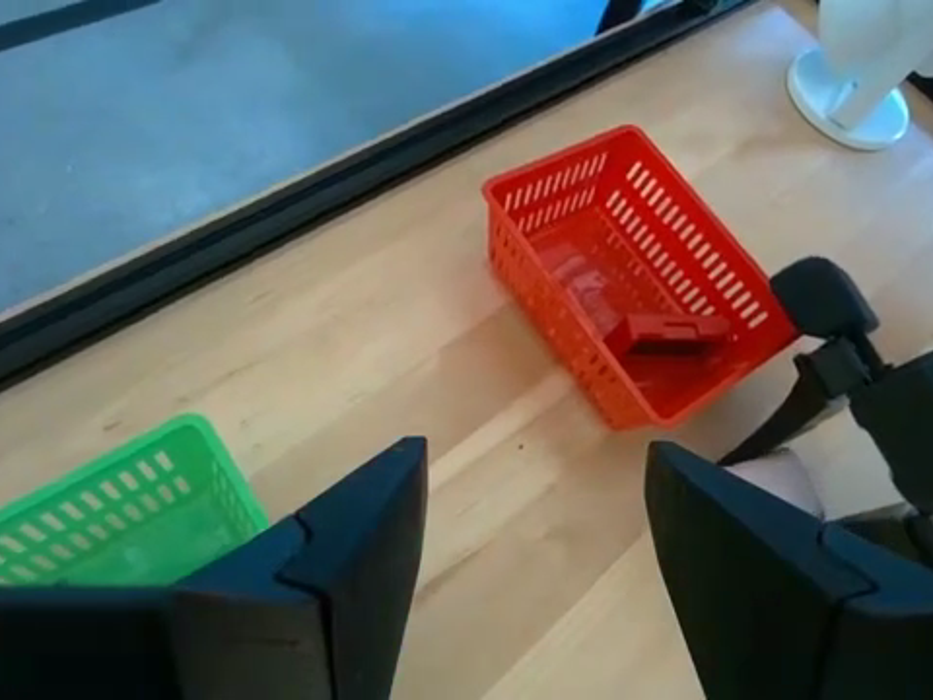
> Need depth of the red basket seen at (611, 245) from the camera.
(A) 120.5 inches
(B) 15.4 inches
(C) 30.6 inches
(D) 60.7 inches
B
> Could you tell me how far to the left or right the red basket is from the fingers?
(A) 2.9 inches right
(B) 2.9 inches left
A
